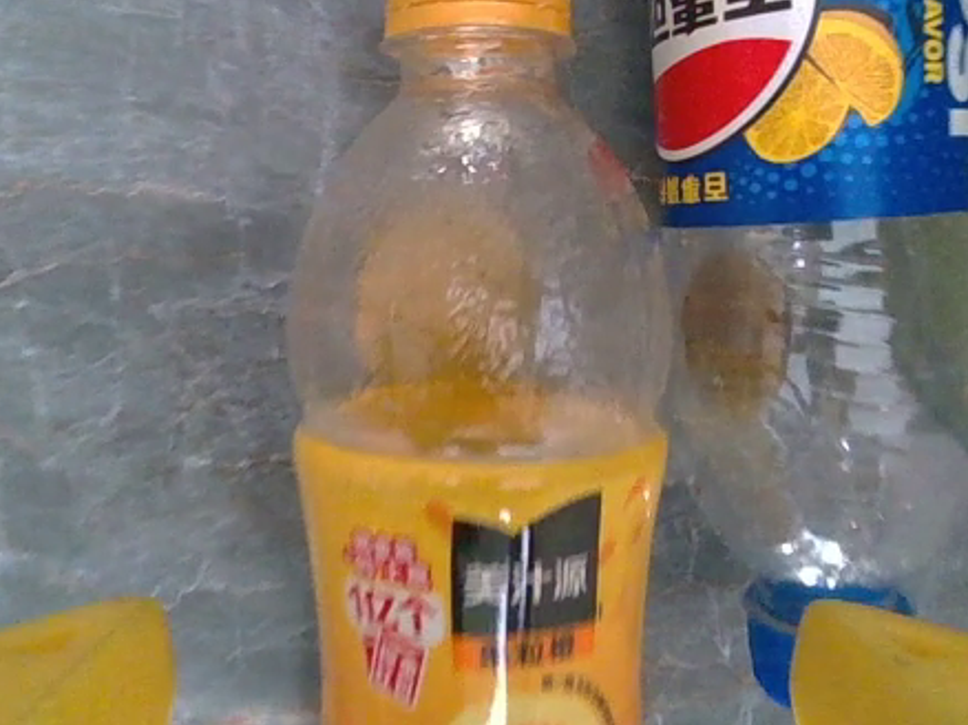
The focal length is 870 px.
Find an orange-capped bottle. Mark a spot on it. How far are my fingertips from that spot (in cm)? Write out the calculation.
Where the fingertips would meet: pixel (485, 640), depth ~ 9.3 cm
Orange-capped bottle: pixel (485, 456), depth ~ 12.1 cm
Ahead = object depth - fingertip depth = 12.1 - 9.3 = 2.8 cm
Right of the fingertips ~ 0.0 cm
Down from the fingertips ~ -1.5 cm
Straight-line distance = sqrt(ahead**2 + right**2 + down**2) = sqrt(2.8**2 + 0.0**2 + (-1.5)**2) = 3.2 cm
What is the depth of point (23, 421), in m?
0.159
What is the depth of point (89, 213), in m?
0.159
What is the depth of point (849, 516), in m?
0.149
